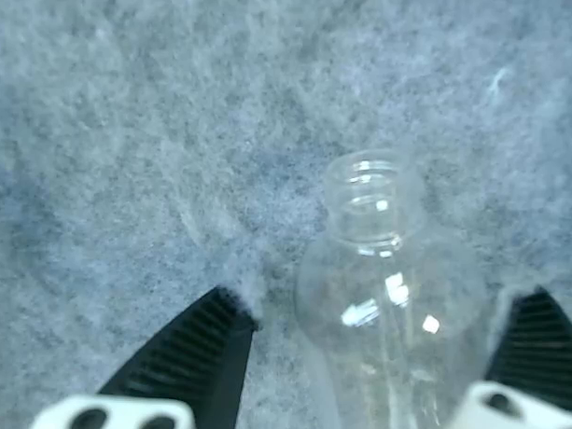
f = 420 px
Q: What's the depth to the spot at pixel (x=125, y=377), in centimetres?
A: Estimated at 8.4 cm.
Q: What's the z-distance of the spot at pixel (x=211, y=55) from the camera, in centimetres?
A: That's 9.1 cm.
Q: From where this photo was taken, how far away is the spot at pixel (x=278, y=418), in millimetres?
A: Roughly 142 mm from the viewpoint.
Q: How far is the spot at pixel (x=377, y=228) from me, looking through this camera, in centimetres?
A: 10.6 cm or so.
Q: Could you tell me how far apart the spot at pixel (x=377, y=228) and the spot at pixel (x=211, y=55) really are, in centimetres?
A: The distance is about 5.6 cm.
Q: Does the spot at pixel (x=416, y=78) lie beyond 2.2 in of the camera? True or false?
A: True
